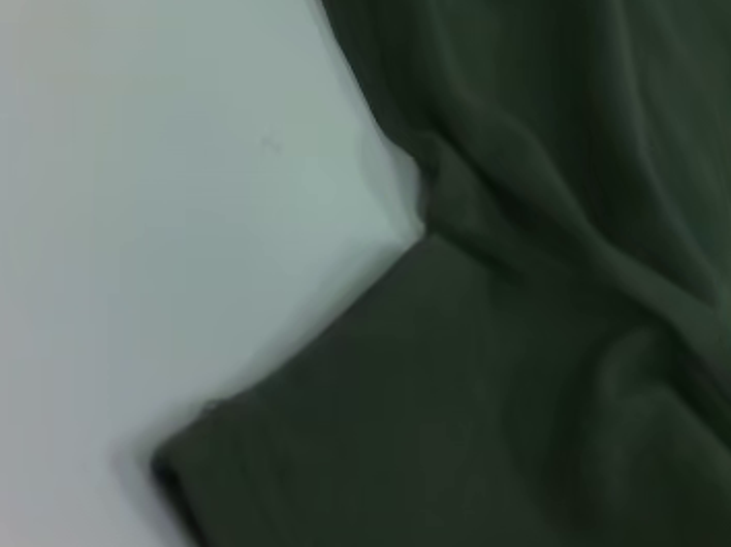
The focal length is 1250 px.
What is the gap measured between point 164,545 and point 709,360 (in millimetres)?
122

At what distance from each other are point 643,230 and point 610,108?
29mm

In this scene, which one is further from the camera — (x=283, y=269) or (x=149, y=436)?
(x=283, y=269)

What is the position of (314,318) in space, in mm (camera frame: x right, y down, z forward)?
(-9, 8, 235)

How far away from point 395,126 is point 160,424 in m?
0.100

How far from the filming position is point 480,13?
0.972 feet

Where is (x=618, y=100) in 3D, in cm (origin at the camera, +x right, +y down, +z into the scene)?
(5.7, -3.9, 28.7)

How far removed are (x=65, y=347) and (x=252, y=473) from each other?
3.7 cm

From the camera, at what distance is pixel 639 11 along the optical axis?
0.360m

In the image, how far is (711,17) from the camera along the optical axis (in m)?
0.381

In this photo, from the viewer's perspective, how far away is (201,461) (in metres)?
0.202

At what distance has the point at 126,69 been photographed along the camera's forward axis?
240 millimetres

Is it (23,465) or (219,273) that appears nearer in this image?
(23,465)

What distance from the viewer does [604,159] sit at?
28.9 centimetres

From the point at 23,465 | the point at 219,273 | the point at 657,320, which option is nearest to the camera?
the point at 23,465

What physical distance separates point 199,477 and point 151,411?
0.013 meters

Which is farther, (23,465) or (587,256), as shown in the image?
(587,256)

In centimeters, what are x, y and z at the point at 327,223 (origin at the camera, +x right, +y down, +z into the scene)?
(-0.8, -1.0, 24.9)

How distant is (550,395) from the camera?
0.821 feet

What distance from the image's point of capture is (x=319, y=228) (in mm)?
248

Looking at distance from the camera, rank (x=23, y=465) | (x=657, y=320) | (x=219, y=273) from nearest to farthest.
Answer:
(x=23, y=465)
(x=219, y=273)
(x=657, y=320)

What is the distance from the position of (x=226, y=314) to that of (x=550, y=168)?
8.8cm

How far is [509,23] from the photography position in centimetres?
30.2
